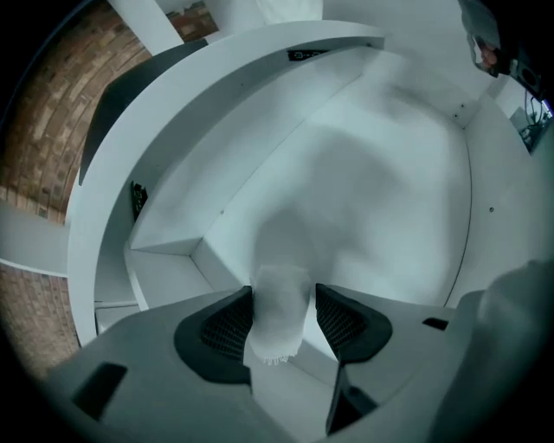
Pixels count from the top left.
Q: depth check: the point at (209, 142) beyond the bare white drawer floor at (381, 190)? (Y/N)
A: N
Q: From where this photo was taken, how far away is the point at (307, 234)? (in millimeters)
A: 127mm
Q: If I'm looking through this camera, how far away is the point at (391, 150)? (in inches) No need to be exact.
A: 5in
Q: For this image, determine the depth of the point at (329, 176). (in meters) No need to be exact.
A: 0.13m
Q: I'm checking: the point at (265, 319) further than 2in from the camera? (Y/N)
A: Y
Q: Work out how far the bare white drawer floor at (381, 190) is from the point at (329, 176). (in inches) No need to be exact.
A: 2in
